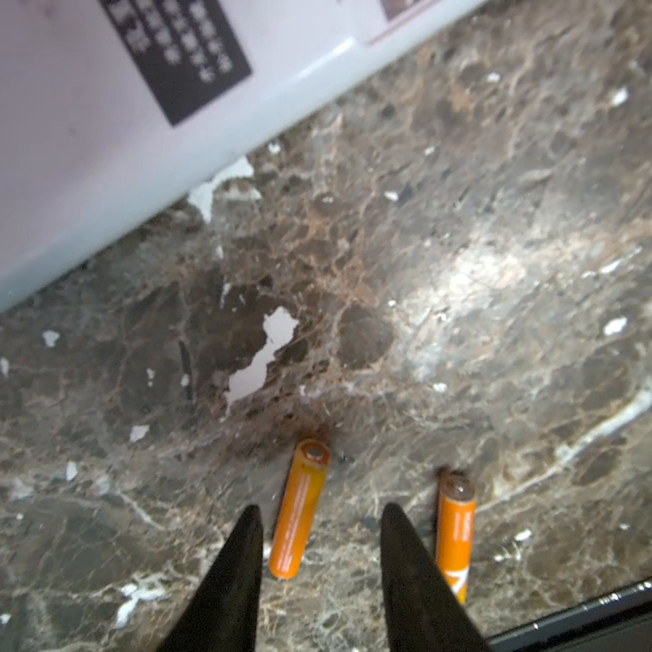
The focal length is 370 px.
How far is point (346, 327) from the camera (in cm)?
9.8
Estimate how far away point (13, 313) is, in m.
0.095
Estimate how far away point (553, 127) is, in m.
0.083
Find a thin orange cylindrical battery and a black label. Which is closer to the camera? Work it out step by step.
Thin orange cylindrical battery: at (306, 481), depth ~ 10.2 cm
Black label: at (175, 35), depth ~ 6.0 cm
Depths: 6.0 < 10.2
Closer to the camera: black label
